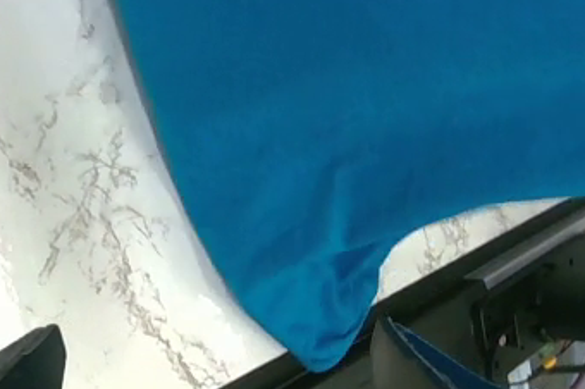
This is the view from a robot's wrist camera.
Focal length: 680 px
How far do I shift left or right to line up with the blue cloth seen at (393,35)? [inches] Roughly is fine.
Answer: From here, 3 in right.
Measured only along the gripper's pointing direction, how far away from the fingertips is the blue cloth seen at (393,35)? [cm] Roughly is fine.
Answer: About 15 cm along the axis.
